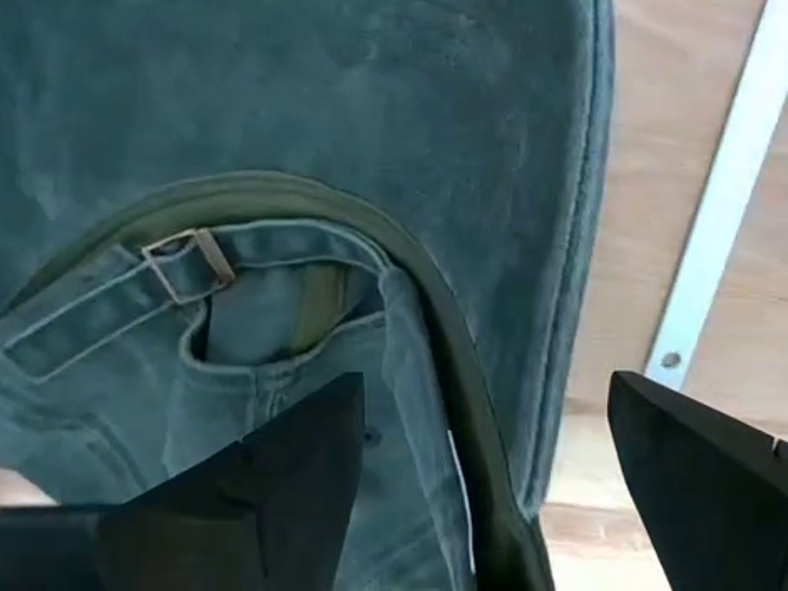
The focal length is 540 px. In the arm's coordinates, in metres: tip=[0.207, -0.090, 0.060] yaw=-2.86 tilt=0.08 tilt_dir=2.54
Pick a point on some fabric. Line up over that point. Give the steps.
Fabric: at (417, 96)
Spot straight below the gripper: (457, 275)
Offset right in the picture: about -0.011 m
Offset up in the picture: about 0.052 m
Picture right, in the arm's axes = (cos(yaw), sin(yaw)) = (cos(-2.86), sin(-2.86)) = (-0.961, -0.278)
Picture up, in the arm's axes = (-sin(yaw), cos(yaw)) = (0.278, -0.961)
Move = offset right * picture right + offset up * picture up = -0.011 * (-0.961, -0.278) + 0.052 * (0.278, -0.961) = (0.025, -0.047) m
Target = tip + move = (0.207, -0.090) + (0.025, -0.047) = (0.232, -0.137) m
Distance to move = sqrt(0.025^2 + (-0.047)^2) = 0.053 m
Lined up to begin with (within 0.02 m)? 0.053 >= 0.02, so no
